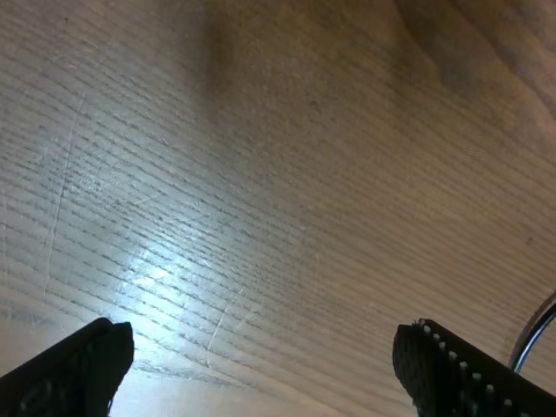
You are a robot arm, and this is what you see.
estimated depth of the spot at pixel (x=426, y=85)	6.2 in
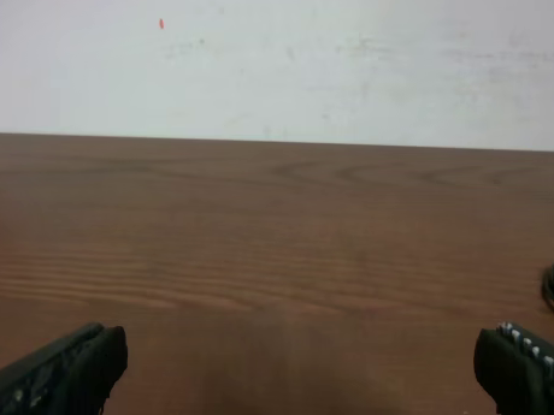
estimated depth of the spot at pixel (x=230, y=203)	18.2 in
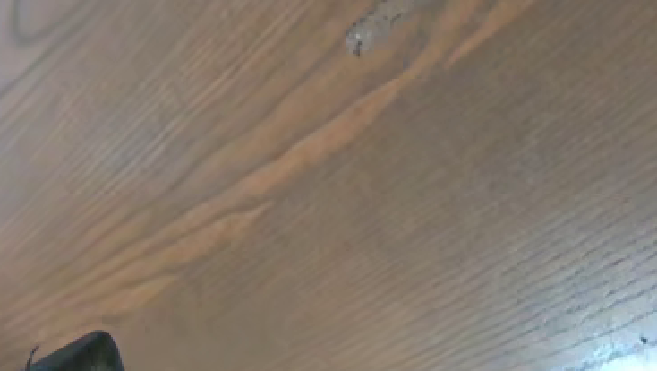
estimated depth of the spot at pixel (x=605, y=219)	10.1 in
